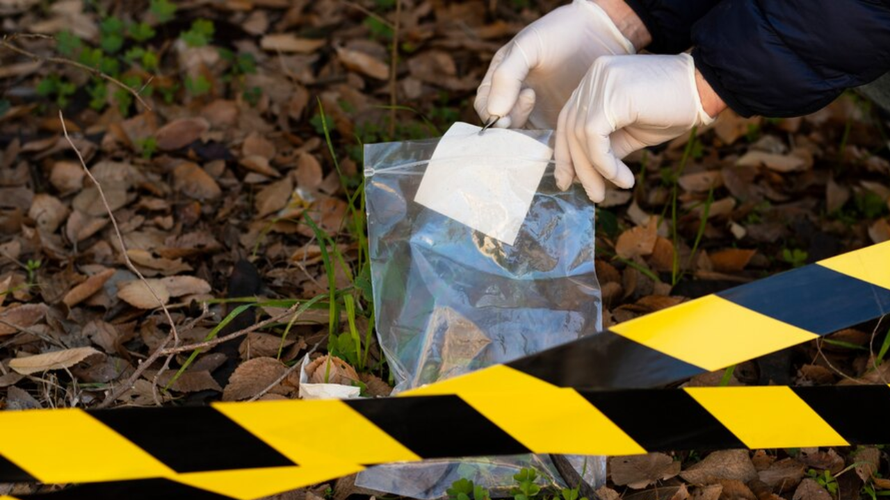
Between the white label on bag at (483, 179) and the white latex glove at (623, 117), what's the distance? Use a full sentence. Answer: distance from the white label on bag at (483, 179) to the white latex glove at (623, 117) is roughly 12.3 centimetres
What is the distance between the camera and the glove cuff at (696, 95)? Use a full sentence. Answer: The photo places the glove cuff at (696, 95) at a depth of 113.2 centimetres.
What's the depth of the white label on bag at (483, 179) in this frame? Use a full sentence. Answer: The distance between the lens and the white label on bag at (483, 179) is 110.7 centimetres.
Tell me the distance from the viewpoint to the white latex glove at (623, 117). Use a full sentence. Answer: From the look of it, the white latex glove at (623, 117) is 110.6 centimetres from the camera.
